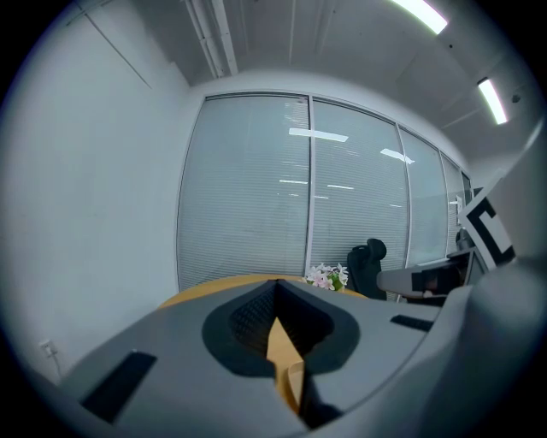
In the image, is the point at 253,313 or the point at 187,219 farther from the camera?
the point at 187,219

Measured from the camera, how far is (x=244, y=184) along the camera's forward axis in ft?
2.477

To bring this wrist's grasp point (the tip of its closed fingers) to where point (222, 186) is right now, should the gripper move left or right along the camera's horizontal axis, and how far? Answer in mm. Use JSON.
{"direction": "left", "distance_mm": 325}

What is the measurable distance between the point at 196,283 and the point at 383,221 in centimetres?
138.7

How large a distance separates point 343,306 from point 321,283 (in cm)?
46.0

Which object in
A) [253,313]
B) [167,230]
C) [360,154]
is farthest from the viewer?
[360,154]

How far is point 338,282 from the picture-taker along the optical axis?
1.479ft

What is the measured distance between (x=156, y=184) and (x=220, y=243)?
51.7 cm

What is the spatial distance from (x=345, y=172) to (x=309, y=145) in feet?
0.993

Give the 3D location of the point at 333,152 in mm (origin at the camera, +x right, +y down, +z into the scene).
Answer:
(403, -459, 771)

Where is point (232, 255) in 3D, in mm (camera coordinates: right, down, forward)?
(-259, 216, 756)

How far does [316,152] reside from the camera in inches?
30.36

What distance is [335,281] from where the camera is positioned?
17.88 inches

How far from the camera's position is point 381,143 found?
765 mm

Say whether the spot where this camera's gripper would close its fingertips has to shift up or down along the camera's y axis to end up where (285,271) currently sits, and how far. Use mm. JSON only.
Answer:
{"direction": "down", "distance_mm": 270}

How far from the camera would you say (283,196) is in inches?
30.35

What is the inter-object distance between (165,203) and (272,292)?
0.861 m

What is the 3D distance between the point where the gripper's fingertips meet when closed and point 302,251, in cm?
70.9

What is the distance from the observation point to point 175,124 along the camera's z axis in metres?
0.594

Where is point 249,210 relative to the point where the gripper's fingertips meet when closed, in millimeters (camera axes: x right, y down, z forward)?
(-158, -109, 650)

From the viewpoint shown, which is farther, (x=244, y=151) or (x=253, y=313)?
(x=244, y=151)

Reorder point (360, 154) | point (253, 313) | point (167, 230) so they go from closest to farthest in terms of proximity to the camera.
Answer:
point (253, 313) < point (167, 230) < point (360, 154)

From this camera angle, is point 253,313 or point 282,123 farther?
point 282,123

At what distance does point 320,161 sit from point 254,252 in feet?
2.362

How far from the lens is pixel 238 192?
75.4 cm

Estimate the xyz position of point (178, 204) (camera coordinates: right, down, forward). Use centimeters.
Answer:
(-63.2, -10.7, 73.1)

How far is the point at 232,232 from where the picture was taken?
0.755 metres
